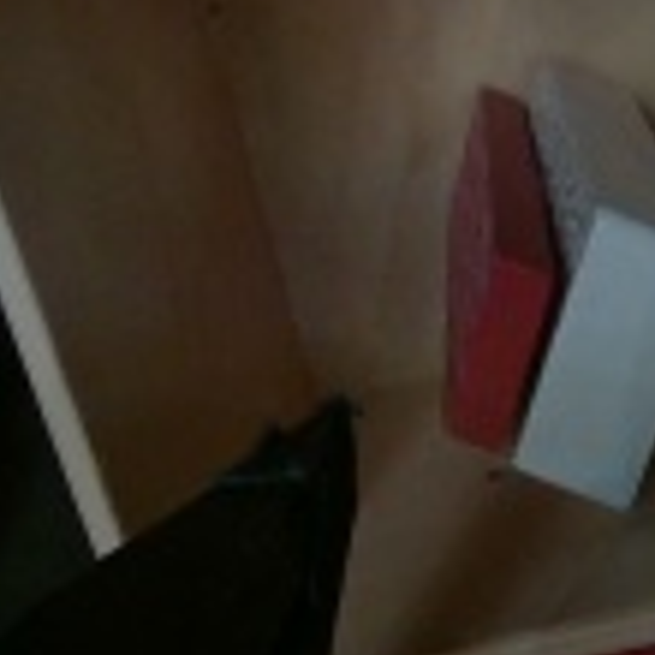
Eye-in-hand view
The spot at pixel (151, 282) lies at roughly 7 inches from the camera.
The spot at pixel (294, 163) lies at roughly 9 inches from the camera.
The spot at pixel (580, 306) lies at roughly 5 inches from the camera.
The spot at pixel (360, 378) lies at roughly 9 inches from the camera.
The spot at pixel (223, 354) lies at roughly 8 inches from the camera.
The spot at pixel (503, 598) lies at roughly 6 inches from the camera.
